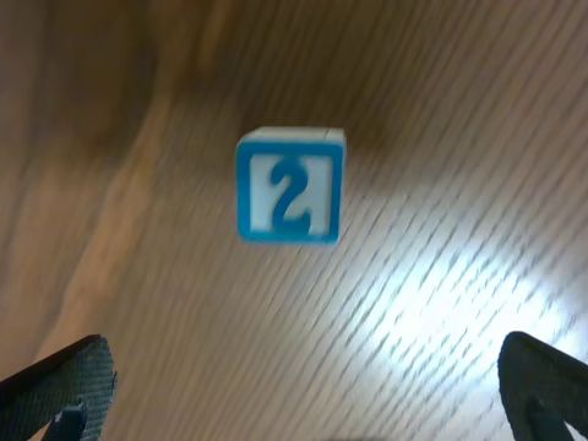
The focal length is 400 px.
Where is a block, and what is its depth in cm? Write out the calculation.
Location: (288, 157)
Opposite edges: (237, 185), (342, 185)
Span in the image = 342 - 237 = 105 px
True span ~ 3.0 cm
Depth = focal length * true span / span in the image = 400 * 3.0 / 105 = 11.4 cm
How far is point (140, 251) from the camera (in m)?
0.157
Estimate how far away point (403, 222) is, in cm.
14.4
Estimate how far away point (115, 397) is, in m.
0.181
